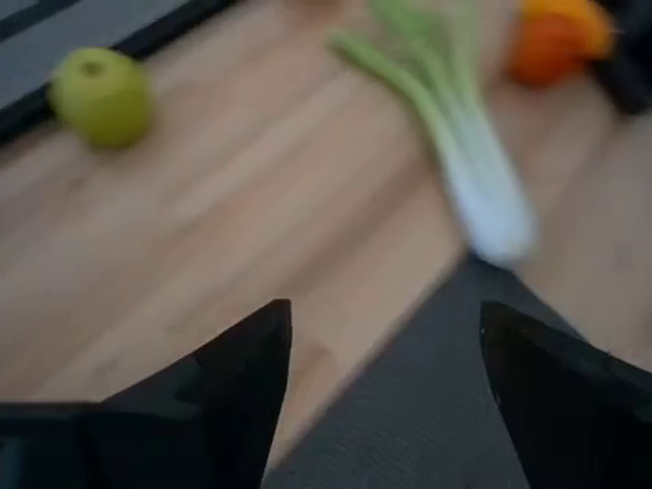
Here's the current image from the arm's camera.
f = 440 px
<question>How far is the point at (370, 391) from where the picture was taken? Use a full sentence.</question>
<answer>The distance from the camera to the point at (370, 391) is 35.1 cm.</answer>
<question>Distance of the point at (15, 398) from the lens? Use a full sentence.</question>
<answer>In this image, the depth of the point at (15, 398) is roughly 31.9 cm.</answer>
<question>Of the point at (61, 223) and the point at (247, 378), which has the smaller depth? Use a full sentence.</question>
<answer>Of the point at (61, 223) and the point at (247, 378), the camera is closer to the point at (247, 378).</answer>
<question>Depth estimate for the point at (146, 88), please. Use a full sentence.</question>
<answer>The point at (146, 88) lies at roughly 37.5 cm from the camera.</answer>
<question>distance camera the point at (260, 146)
Use a full sentence.</question>
<answer>Along the camera's viewing axis, the point at (260, 146) is 41.5 cm out.</answer>
<question>The point at (334, 94) is how far from the camera? Use a full sentence.</question>
<answer>The z-distance from the camera to the point at (334, 94) is 44.7 cm.</answer>
<question>If you stretched a string from the point at (15, 398) straight to the point at (334, 94), how long would it be? Use a full sentence.</question>
<answer>The point at (334, 94) lies at a distance from the point at (15, 398) of about 36.9 cm.</answer>
